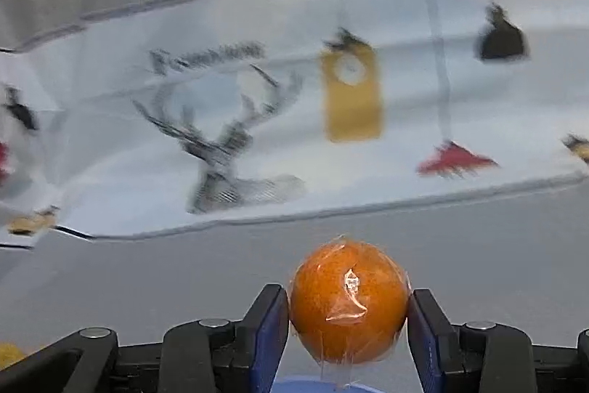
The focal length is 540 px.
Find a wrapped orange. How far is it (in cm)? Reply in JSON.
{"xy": [348, 301], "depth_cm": 12.9}
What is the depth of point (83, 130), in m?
0.609
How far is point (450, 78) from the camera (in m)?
0.576
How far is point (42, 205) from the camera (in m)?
0.599
